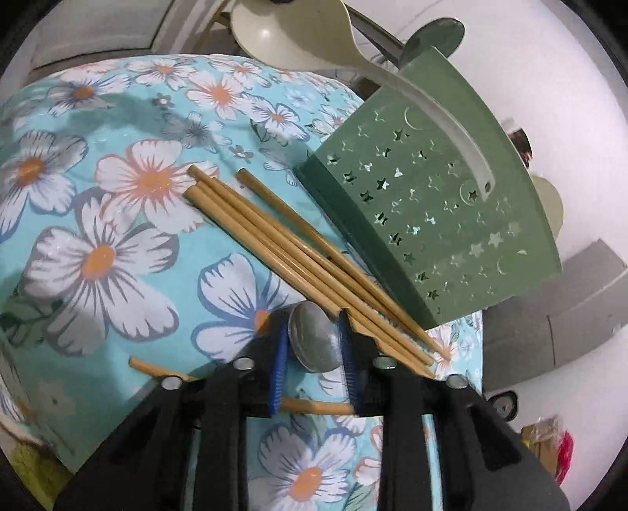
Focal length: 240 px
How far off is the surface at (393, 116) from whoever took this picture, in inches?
Close to 5.1 inches.
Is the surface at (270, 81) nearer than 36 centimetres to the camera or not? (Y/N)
Y
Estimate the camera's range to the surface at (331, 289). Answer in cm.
I'd say 14.5 centimetres.
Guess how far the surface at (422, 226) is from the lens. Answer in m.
It's 0.156 metres away.
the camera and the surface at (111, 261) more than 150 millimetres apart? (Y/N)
N
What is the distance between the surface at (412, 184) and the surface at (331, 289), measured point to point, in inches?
Looks like 3.4 inches.
